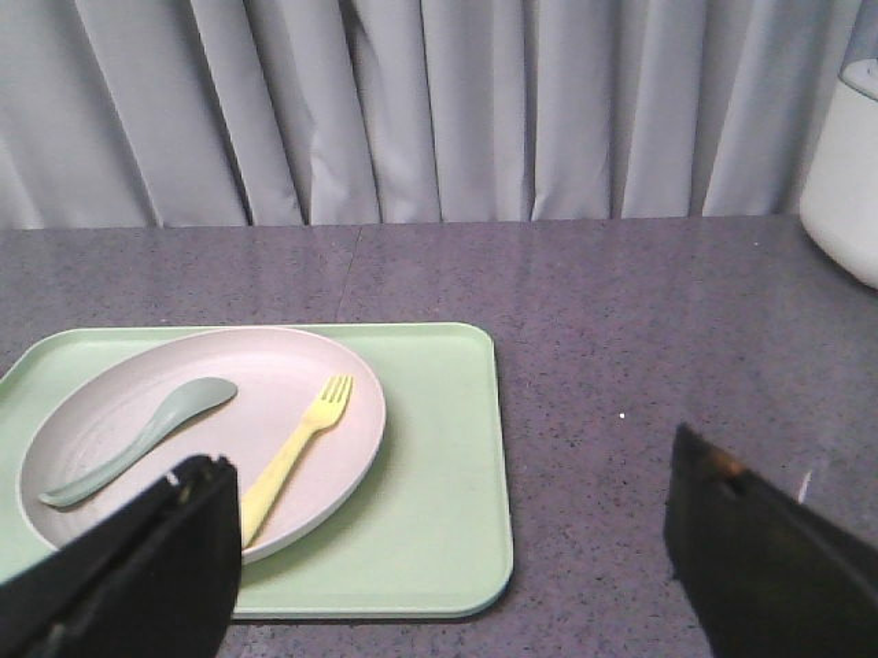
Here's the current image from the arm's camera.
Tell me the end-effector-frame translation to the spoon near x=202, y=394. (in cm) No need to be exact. Shift 17 centimeters to the left, 15 centimeters down and 34 centimeters forward.
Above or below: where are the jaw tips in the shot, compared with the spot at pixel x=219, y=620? The jaw tips appear above the spot at pixel x=219, y=620 in the shot.
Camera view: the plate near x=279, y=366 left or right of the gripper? For the plate near x=279, y=366, it's left.
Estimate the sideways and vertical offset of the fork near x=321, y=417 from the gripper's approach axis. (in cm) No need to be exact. The alignment correction needed for the fork near x=321, y=417 in the gripper's frame is 8 centimeters to the left and 16 centimeters down.
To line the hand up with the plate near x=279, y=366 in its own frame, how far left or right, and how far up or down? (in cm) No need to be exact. Aligning the claw with the plate near x=279, y=366 in the tool frame takes 13 centimeters to the left and 15 centimeters down.
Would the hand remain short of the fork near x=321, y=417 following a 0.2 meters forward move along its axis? yep
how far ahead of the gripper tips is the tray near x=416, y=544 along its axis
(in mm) 221 millimeters along the approach axis.
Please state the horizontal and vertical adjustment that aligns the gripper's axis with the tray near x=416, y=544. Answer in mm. The sideways and vertical offset from the gripper's axis to the tray near x=416, y=544 is 15 millimeters to the left and 191 millimeters down.
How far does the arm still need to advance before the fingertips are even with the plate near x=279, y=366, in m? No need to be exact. Roughly 0.37 meters.
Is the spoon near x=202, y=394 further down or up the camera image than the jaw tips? In the camera image, the spoon near x=202, y=394 appears further up.
